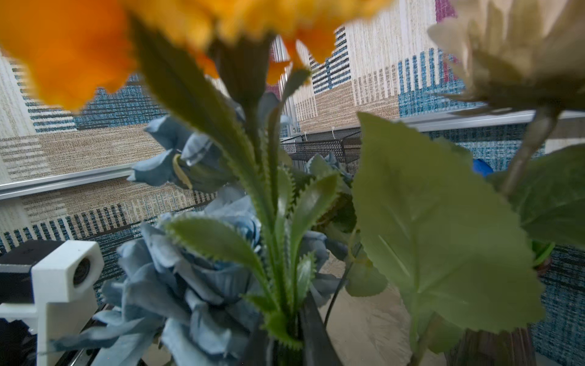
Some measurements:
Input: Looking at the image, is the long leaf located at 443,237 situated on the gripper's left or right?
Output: For the long leaf located at 443,237, it's right.
